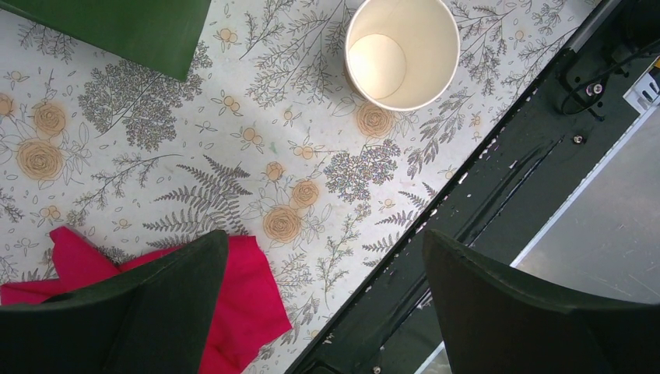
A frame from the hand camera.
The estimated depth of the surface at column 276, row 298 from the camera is 14.3 inches.
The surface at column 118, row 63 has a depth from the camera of 12.1 inches.
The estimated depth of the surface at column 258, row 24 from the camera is 12.3 inches.
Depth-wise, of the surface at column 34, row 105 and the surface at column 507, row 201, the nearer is the surface at column 34, row 105.
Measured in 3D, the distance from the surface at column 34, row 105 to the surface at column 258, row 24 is 8.6 inches.
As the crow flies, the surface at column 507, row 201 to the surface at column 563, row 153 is 3.2 inches.
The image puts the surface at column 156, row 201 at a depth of 13.2 inches.
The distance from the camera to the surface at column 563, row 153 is 14.7 inches.
